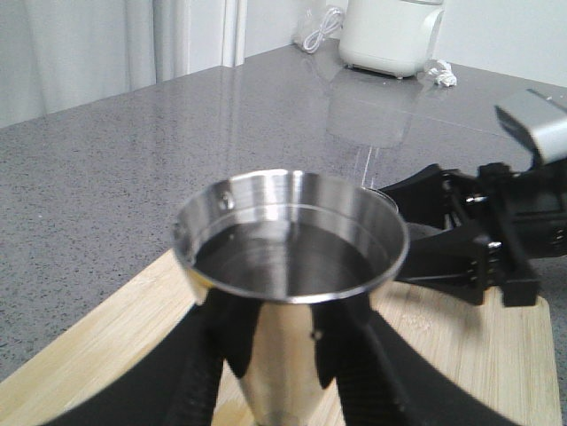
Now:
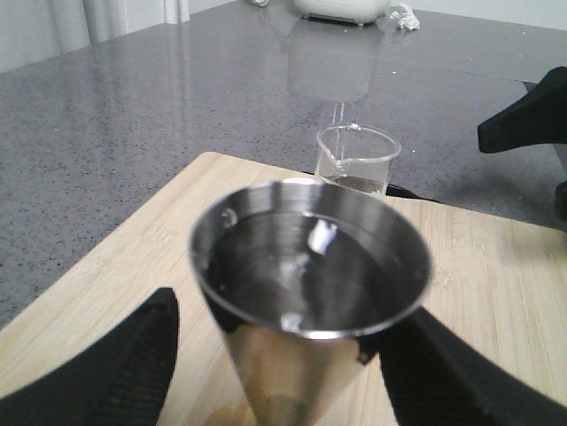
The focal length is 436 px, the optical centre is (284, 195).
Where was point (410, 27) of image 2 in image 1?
[447, 84]
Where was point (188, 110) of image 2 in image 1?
[232, 151]
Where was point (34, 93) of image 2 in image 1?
[108, 126]
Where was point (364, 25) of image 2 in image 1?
[403, 78]
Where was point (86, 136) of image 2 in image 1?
[147, 168]
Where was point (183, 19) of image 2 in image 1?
[238, 63]
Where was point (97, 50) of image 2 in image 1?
[160, 88]
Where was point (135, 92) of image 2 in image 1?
[189, 131]
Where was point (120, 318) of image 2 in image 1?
[164, 323]
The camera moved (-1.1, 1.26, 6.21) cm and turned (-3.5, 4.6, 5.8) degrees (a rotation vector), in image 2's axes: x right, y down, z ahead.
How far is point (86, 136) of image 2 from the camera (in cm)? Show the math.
Same point in image 1: (147, 168)
Lens distortion: small
Without the rotation = (147, 168) rotated by (3.5, -4.6, -5.8) degrees = (103, 156)
Parallax in y = 156 - 136 = 20 px
Pixels from centre = 156 - 195 = -39 px
Depth = (focal length · move down - pixels from centre · move ahead) / parallax = (436 · 1.26 - (-39) · 6.21) / 20 = (549.36 - (-242.19)) / 20 = 791.55 / 20 = 39.6 cm
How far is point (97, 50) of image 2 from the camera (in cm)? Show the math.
Same point in image 1: (160, 88)
Lens distortion: small
Without the rotation = (160, 88) rotated by (3.5, -4.6, -5.8) degrees = (107, 71)
Parallax in y = 71 - 50 = 21 px
Pixels from centre = 71 - 195 = -124 px
Depth = (focal length · move down - pixels from centre · move ahead) / parallax = (436 · 1.26 - (-124) · 6.21) / 21 = (549.36 - (-770.04)) / 21 = 1319.4 / 21 = 62.8 cm
